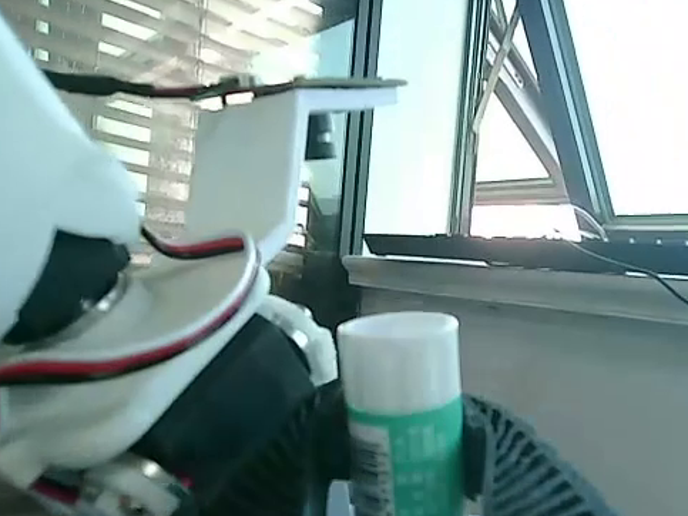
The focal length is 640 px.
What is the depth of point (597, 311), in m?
0.461
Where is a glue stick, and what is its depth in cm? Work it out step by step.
Pixel: (399, 357)
Opposite edges: (351, 470), (461, 464)
Size in pixels = sqrt((461 - 351)^2 + (470 - 464)^2) = 110 px
Physical size: about 1.9 cm
Distance from the camera = focal length * physical size / size in pixels = 640 * 1.9 / 110 = 11.1 cm
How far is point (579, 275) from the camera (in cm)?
46.8
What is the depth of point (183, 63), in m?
0.650
